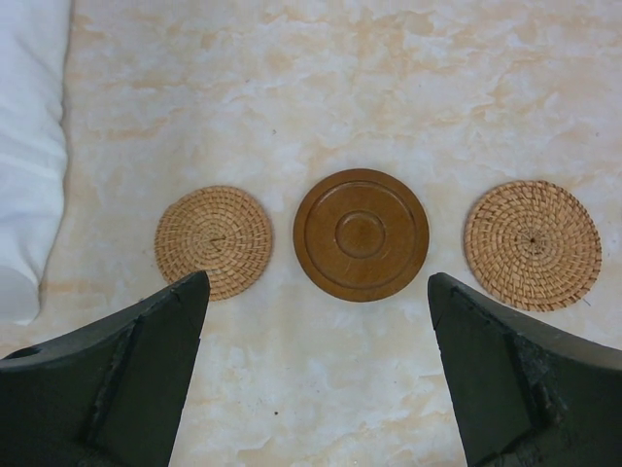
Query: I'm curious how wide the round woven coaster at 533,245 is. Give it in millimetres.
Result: The real-world width of the round woven coaster at 533,245 is close to 107 mm.
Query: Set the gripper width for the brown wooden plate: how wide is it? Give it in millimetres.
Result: The brown wooden plate is roughly 108 mm across.
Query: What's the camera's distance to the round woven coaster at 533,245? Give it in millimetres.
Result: The estimated depth of the round woven coaster at 533,245 from the camera is 301 mm.
